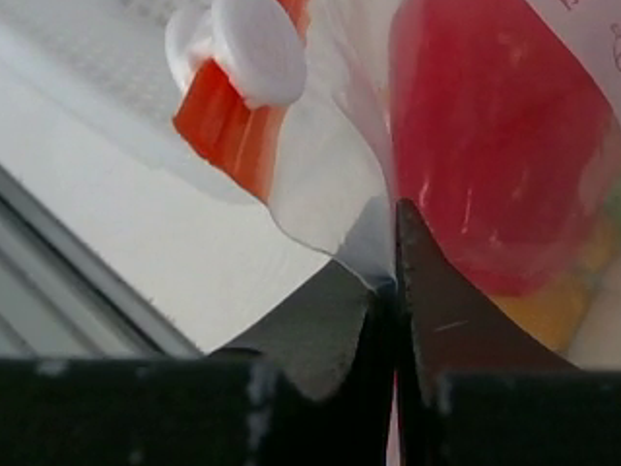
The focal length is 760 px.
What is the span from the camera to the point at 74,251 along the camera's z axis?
0.46 meters

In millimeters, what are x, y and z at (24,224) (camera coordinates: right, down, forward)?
(-173, -6, 482)

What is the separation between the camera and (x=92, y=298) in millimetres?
455

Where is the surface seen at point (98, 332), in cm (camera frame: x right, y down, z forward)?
(-11.9, 5.6, 45.0)

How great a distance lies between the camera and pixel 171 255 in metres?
0.43

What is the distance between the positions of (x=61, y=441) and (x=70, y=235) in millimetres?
451

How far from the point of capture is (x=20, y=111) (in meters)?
0.49

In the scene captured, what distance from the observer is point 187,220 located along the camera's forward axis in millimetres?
433

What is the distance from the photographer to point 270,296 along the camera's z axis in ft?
1.33

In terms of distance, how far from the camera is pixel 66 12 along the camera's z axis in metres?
0.48

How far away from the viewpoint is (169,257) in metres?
0.43

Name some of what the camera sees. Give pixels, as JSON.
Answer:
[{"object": "red bell pepper", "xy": [499, 117]}, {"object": "white slider", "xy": [241, 49]}]
